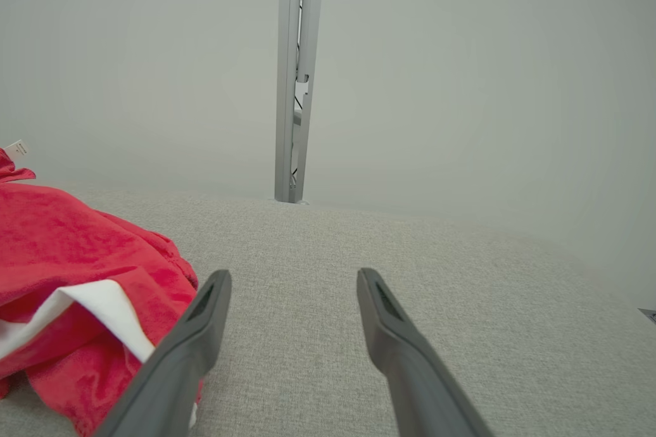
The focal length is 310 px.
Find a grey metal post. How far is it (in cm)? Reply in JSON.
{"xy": [292, 99], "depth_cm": 61.8}
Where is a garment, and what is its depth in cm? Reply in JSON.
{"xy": [10, 238], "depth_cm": 19.9}
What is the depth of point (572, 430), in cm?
17.1
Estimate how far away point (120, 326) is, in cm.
14.1
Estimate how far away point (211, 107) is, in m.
0.639
